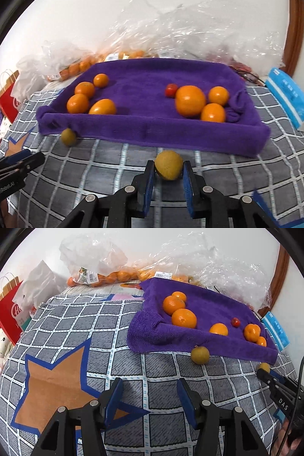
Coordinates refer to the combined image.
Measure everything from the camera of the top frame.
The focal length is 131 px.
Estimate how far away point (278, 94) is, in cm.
20.8
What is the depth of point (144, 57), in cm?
30.8
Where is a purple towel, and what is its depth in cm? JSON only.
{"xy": [145, 82], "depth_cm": 24.5}
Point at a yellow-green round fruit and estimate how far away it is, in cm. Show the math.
Position in the image: (168, 162)
Edge pixels: (168, 150), (168, 180)
Size in pixels = 180 - 150 = 30 px
Physical size ~ 2.7 cm
Depth = focal length * physical size / size in pixels = 131 * 2.7 / 30 = 11.8 cm
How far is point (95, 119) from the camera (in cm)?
13.4
